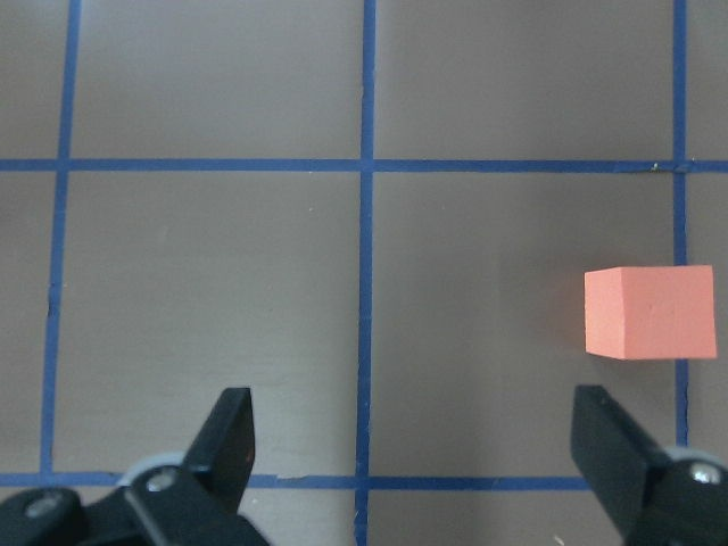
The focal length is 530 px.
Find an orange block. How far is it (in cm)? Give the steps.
Position in the image: (643, 312)
Edges: (648, 268), (651, 359)
Size in the image = √((651 − 648)² + (359 − 268)²) = 91 px
Physical size ≈ 5.9 cm
Distance from the camera = focal length × physical size ÷ size in the image = 530 × 5.9 ÷ 91 = 34.4 cm
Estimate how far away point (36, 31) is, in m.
0.42
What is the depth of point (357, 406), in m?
0.40
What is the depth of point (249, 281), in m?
0.41
